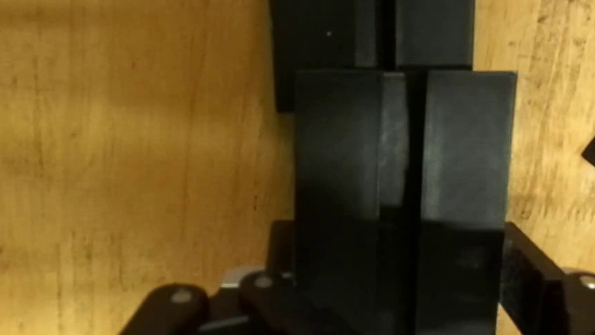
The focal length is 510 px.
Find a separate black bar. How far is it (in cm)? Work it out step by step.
Position in the image: (468, 118)
Opposite edges: (420, 212), (504, 216)
Span in pixels = √((504 − 420)² + (216 − 212)²) = 84 px
True span ≈ 2.4 cm
Depth = focal length × true span ÷ span in pixels = 510 × 2.4 ÷ 84 = 14.6 cm
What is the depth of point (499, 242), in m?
0.15
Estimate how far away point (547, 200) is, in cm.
19.1
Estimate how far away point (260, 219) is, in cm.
18.1
